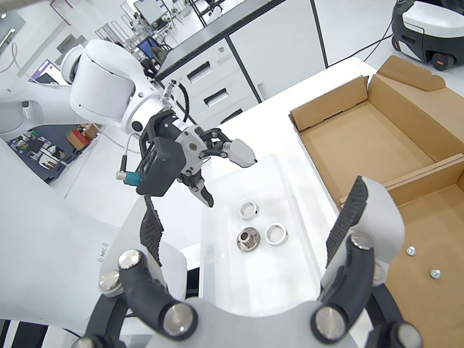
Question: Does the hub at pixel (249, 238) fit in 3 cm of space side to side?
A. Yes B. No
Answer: B

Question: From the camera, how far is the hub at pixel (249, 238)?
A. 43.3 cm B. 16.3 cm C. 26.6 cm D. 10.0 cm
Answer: A

